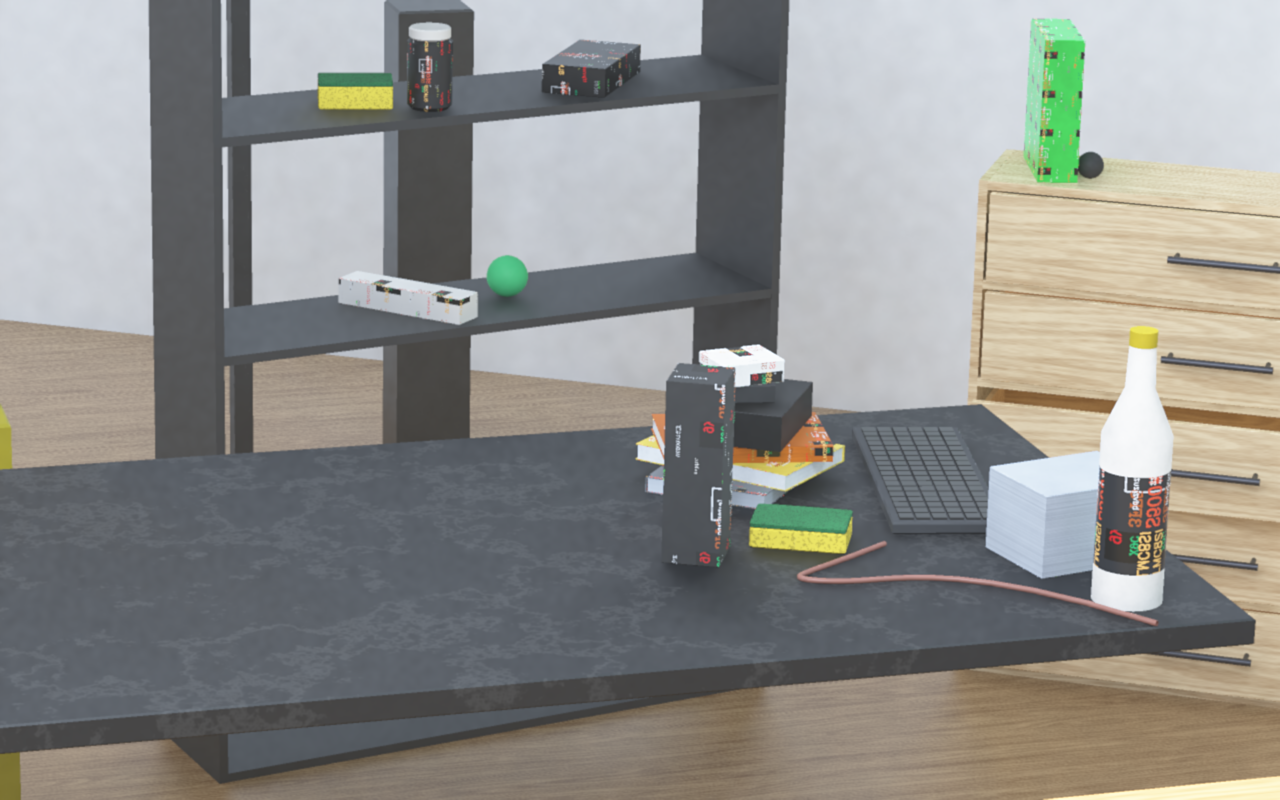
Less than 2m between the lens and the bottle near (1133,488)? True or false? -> False
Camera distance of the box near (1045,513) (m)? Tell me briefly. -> The depth of the box near (1045,513) is 4.09m.
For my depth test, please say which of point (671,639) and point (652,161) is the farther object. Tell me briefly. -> For point (671,639) versus point (652,161), the deeper object is point (652,161).
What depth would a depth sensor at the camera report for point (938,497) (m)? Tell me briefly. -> The camera is separated from point (938,497) by 4.32m.
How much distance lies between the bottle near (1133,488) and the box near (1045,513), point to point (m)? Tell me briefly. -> The bottle near (1133,488) and the box near (1045,513) are 0.14m apart.
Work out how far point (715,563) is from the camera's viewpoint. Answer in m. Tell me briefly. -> From the viewpoint of this photo, point (715,563) is 4.12m away.
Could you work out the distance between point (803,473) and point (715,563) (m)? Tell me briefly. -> The segment joining point (803,473) and point (715,563) has a length of 0.27m.
